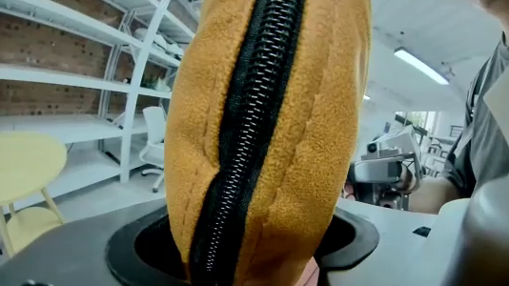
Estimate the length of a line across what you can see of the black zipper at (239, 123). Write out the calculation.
Physical size ≈ 2.5 cm
Edges: (222, 119), (272, 133)
Apparent size = √((272 - 222)² + (133 - 119)²) = 52 px
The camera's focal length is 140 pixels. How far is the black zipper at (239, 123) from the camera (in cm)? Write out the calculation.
Distance = focal length · physical size / apparent size = 140 · 2.5 / 52 = 6.7 cm
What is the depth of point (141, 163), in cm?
144.0
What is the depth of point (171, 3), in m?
1.664
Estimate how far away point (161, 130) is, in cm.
155.8
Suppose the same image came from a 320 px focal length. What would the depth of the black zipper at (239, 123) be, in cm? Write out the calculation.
Distance = focal length · physical size / apparent size = 320 · 2.5 / 52 = 15.4 cm
